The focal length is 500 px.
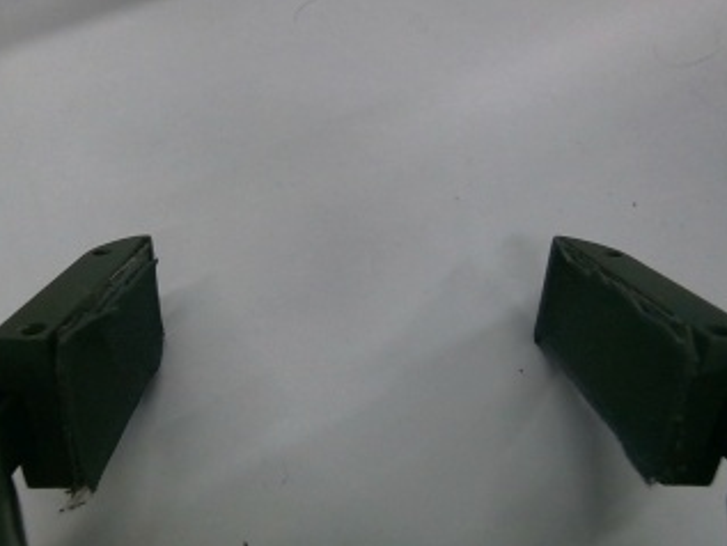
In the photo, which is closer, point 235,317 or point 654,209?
point 235,317

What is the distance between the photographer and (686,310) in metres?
0.07

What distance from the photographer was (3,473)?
0.05 metres

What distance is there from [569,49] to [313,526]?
145mm

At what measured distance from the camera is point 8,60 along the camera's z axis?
0.430 ft

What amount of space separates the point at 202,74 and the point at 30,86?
0.05 metres

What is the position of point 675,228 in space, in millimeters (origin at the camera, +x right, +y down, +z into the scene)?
(75, -11, 127)

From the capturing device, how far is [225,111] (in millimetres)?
130

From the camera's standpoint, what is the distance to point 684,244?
0.409 feet

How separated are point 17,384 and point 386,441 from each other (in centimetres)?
6.5

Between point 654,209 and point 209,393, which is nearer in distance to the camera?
point 209,393

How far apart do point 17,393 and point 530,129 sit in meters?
0.13

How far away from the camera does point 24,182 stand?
115 millimetres

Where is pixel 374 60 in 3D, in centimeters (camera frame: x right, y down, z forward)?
(0.3, -6.0, 14.2)

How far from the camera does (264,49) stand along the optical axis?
0.14 meters

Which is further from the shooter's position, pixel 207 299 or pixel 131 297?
pixel 207 299

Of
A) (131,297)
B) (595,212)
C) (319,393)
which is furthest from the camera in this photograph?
(595,212)

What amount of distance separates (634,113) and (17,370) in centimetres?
15.4

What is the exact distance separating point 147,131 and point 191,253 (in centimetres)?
3.9

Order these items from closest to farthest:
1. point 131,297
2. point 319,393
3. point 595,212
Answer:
1. point 131,297
2. point 319,393
3. point 595,212

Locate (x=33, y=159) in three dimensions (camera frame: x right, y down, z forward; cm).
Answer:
(-8.3, -2.9, 11.8)

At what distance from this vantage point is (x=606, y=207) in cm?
12.7

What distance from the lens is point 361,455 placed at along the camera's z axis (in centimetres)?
9.7
